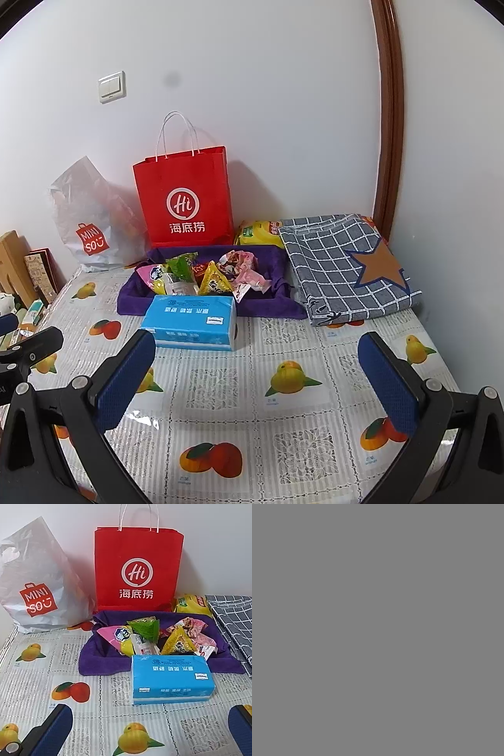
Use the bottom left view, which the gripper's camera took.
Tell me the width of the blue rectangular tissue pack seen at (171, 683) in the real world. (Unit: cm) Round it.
9 cm.

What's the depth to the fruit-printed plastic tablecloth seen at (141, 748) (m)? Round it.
0.30 m.

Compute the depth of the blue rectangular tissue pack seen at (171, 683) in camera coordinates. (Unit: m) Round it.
0.34 m.

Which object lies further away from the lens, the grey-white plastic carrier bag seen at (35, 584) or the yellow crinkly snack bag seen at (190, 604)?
The yellow crinkly snack bag.

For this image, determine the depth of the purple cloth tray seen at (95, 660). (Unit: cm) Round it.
40 cm.

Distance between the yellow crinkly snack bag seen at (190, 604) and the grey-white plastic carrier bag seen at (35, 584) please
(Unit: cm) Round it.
47 cm.

